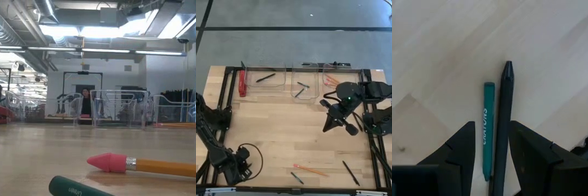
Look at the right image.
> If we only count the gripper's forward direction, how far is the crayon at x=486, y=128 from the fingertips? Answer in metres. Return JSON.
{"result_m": 0.030}
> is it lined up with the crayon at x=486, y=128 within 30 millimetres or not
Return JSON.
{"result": true}
